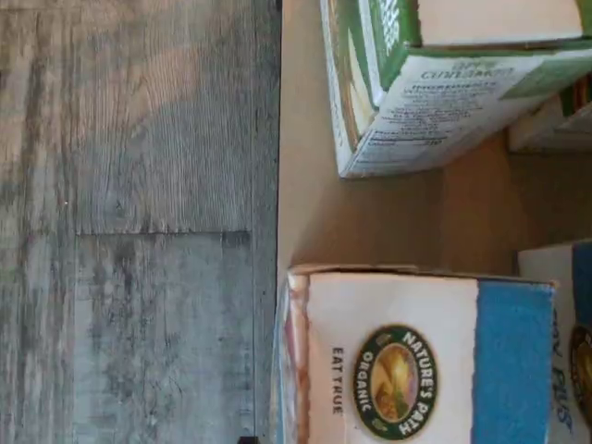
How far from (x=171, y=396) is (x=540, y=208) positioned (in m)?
0.284

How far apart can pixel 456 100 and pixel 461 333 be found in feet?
0.265

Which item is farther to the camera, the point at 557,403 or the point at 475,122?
the point at 557,403

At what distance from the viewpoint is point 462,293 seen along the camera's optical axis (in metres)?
0.138

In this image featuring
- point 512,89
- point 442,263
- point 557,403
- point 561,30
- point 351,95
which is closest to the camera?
point 561,30

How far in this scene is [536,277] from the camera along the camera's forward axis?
0.305 m

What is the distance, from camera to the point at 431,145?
0.248m

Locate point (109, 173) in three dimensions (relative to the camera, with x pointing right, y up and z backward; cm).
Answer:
(-14.7, 4.4, -42.4)

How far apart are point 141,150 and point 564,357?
0.317m

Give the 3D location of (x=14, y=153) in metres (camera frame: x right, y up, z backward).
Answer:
(-0.221, 0.060, -0.429)

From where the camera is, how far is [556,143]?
12.33 inches

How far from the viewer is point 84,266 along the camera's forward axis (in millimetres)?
419

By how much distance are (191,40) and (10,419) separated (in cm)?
31.4

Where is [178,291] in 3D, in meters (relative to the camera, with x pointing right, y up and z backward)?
(-0.094, -0.045, -0.416)

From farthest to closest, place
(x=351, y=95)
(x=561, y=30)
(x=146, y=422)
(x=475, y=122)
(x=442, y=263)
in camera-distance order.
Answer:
(x=146, y=422), (x=442, y=263), (x=351, y=95), (x=475, y=122), (x=561, y=30)

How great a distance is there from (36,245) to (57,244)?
0.053 ft

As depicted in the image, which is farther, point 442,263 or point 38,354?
point 38,354

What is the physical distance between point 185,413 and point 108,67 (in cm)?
26.8

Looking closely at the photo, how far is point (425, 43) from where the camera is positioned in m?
0.140

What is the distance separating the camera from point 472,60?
0.147m

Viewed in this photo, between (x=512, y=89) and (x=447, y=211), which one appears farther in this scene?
(x=447, y=211)

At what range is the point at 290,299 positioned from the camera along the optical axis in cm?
13.8

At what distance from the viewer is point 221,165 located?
42.4 cm
